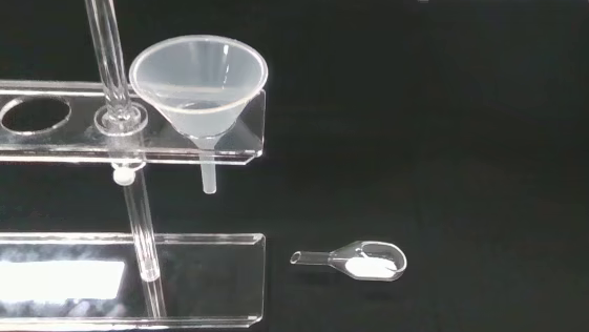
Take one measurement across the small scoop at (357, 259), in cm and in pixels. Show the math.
True size ≈ 10.7 cm
Edge pixels: (291, 257), (406, 262)
Size in the image = √((406 - 291)² + (262 - 257)²) = 115 px
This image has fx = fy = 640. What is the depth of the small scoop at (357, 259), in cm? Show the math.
Depth = focal length · true size / size in the image = 640 · 10.7 / 115 = 59.5 cm
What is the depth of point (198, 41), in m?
0.454
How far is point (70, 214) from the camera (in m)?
0.614
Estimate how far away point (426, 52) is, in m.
0.892
